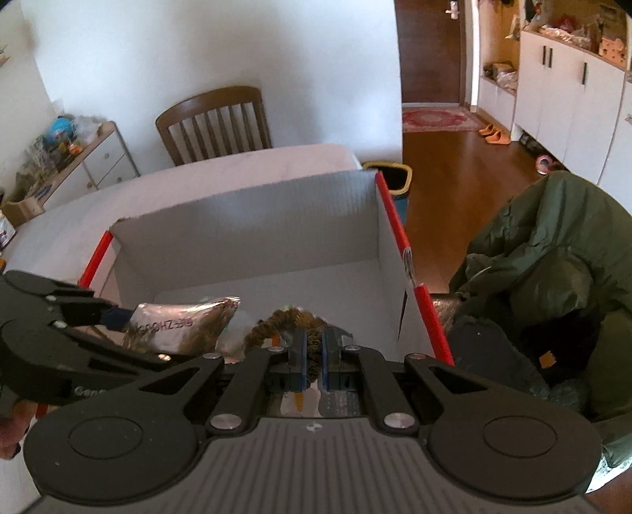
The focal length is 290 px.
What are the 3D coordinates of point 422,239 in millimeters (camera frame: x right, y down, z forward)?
(522, -115, 1352)

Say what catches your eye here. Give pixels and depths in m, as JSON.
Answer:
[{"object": "dark green padded jacket", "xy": [553, 269], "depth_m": 0.361}, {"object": "brown slatted wooden chair", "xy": [215, 118], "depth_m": 1.029}]

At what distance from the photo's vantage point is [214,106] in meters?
0.96

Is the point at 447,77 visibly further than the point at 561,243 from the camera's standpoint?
Yes

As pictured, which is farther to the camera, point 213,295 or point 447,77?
point 447,77

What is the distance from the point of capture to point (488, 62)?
72.64 inches

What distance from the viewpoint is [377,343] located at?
0.25m

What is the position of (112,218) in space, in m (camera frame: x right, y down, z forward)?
(-0.398, -0.089, 0.483)

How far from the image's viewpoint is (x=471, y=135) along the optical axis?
1.98 metres

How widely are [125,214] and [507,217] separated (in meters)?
0.73

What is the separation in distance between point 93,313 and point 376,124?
49.05 inches

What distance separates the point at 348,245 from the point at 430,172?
5.485 ft

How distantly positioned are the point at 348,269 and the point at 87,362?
25.2cm

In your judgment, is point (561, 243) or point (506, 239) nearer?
point (561, 243)

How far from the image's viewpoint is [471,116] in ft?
7.24

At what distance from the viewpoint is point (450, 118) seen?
220.2cm

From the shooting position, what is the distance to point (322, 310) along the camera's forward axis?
27.8 centimetres

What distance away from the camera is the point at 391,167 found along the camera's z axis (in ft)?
4.07
